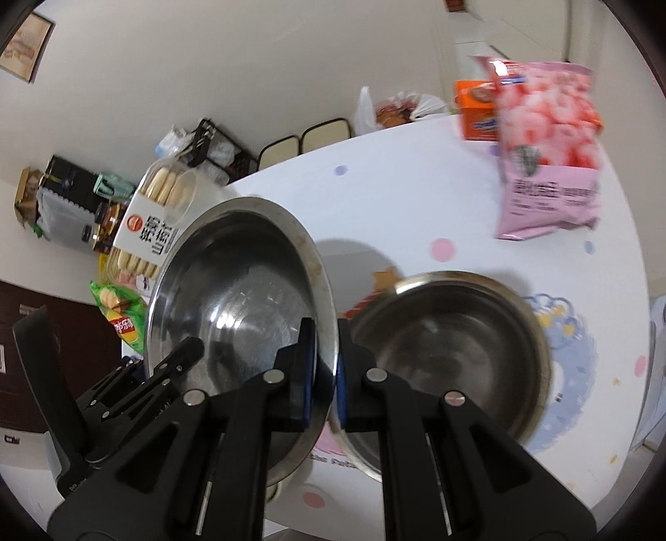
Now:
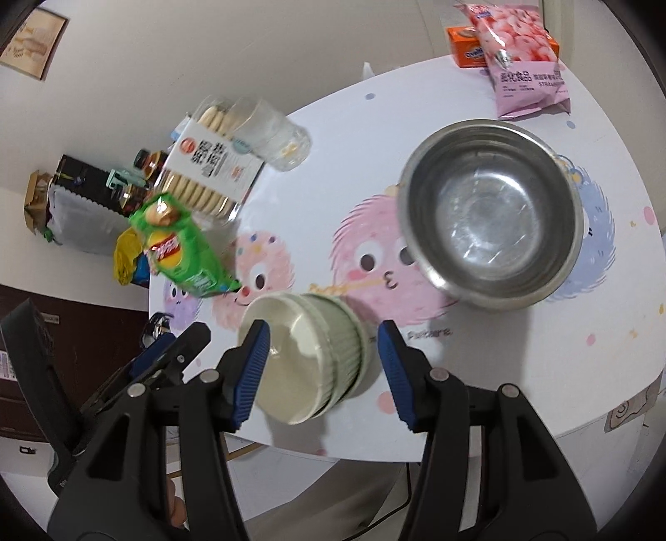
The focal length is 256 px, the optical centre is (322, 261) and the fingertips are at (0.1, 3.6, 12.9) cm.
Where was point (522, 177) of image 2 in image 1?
[493, 338]
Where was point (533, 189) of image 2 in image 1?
[502, 352]
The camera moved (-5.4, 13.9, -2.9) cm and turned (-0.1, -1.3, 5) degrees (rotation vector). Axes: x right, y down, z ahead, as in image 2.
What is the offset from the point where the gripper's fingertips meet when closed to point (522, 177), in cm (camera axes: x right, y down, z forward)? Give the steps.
In image 1: (493, 338)
Lens distortion: too large to triangulate
Depth by eye ≈ 19.9 cm
Right of the camera ≈ 21.3 cm
Down from the camera ≈ -8.8 cm
From the fingertips = (right, down, depth) − fingertips = (21.3, -8.8, 19.9) − (0.1, 3.6, 12.9) = (21.2, -12.4, 7.0) cm
Would the fingertips close on that exact spot? no
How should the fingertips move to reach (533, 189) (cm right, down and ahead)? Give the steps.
In image 1: (502, 352)
Lens distortion: too large to triangulate
Depth by eye ≈ 19.5 cm
Right of the camera ≈ 22.6 cm
Down from the camera ≈ -7.7 cm
From the fingertips = (right, down, depth) − fingertips = (22.6, -7.7, 19.5) − (0.1, 3.6, 12.9) = (22.5, -11.3, 6.6) cm
Would the fingertips close on that exact spot? no
